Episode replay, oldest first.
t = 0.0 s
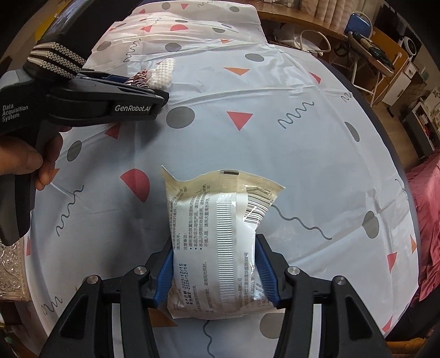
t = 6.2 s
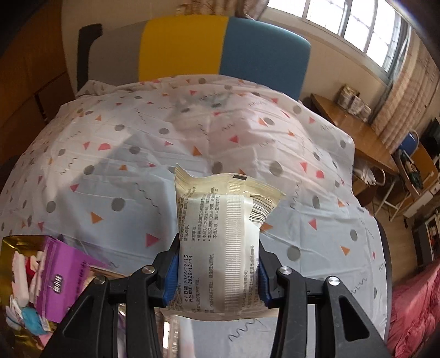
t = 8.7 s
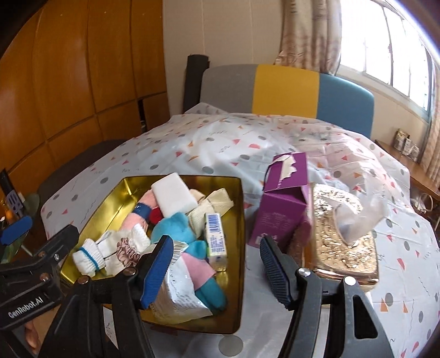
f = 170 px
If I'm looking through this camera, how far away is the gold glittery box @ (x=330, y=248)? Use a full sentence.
The estimated depth of the gold glittery box @ (x=330, y=248) from the camera is 15.0 cm.

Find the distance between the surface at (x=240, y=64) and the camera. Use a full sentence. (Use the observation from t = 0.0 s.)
As far as I can tell, the surface at (x=240, y=64) is 19.8 cm from the camera.

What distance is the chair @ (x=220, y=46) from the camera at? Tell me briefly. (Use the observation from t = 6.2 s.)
The chair @ (x=220, y=46) lies at roughly 51.1 cm from the camera.

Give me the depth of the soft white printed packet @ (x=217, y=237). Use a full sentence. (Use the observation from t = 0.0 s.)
As far as I can tell, the soft white printed packet @ (x=217, y=237) is 9.3 cm from the camera.

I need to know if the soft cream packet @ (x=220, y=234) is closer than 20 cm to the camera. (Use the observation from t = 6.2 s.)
yep

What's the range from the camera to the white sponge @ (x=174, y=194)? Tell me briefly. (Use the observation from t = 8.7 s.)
The white sponge @ (x=174, y=194) is at a depth of 28.1 cm.

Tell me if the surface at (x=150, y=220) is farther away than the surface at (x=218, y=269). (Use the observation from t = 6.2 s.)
yep

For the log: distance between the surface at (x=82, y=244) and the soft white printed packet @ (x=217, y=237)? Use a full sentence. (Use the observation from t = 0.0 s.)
The soft white printed packet @ (x=217, y=237) lies at a distance from the surface at (x=82, y=244) of about 14.4 cm.

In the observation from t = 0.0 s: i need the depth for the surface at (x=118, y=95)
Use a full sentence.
In camera coordinates, the surface at (x=118, y=95) has a depth of 7.6 cm.

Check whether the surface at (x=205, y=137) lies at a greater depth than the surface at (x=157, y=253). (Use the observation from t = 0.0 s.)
yep

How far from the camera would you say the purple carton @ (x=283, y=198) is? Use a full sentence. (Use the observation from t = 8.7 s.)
The purple carton @ (x=283, y=198) has a depth from the camera of 19.5 cm.

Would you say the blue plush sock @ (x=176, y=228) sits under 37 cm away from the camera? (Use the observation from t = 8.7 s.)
yep

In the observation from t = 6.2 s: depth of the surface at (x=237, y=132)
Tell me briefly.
The depth of the surface at (x=237, y=132) is 39.3 cm.

